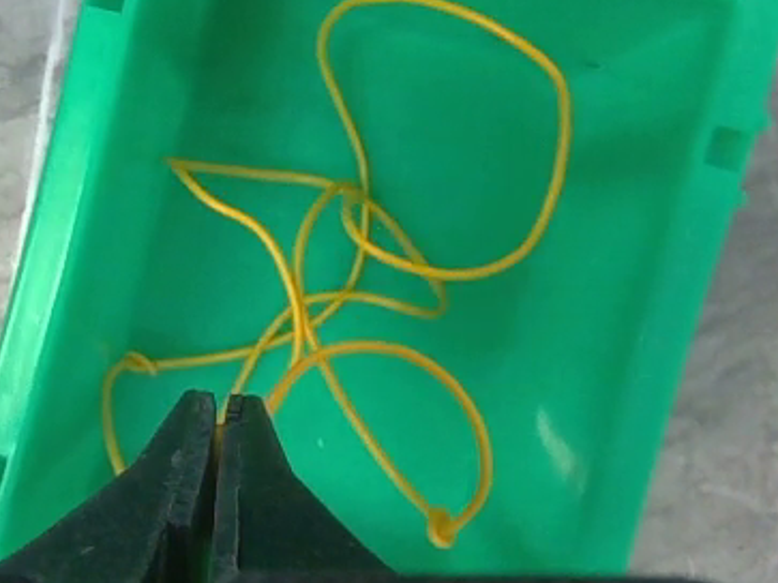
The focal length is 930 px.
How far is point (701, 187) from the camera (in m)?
0.161
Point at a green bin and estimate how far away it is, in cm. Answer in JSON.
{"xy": [50, 215], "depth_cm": 16.6}
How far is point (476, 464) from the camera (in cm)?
24.2
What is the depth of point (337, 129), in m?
0.238
